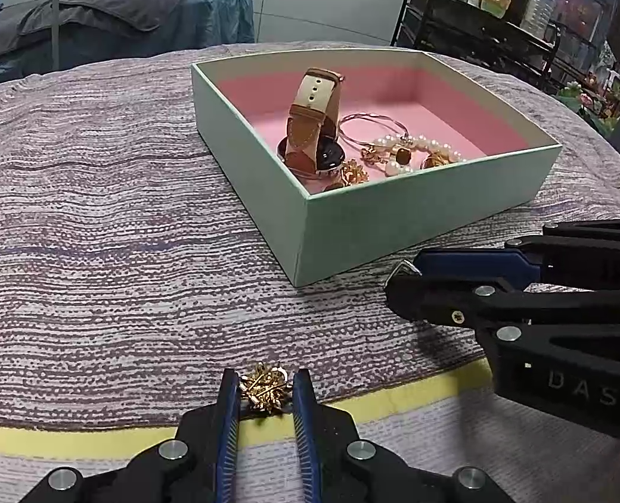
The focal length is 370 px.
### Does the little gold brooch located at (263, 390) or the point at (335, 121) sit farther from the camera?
point at (335, 121)

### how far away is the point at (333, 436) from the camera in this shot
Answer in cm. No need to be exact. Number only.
8

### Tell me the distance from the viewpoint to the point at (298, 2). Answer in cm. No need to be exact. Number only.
111

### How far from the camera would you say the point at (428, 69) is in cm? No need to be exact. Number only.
28

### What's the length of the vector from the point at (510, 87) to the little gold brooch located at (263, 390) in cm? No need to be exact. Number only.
52

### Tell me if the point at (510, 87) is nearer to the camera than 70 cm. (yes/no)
yes

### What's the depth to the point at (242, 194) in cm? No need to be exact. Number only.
18

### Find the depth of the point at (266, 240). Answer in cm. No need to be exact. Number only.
16

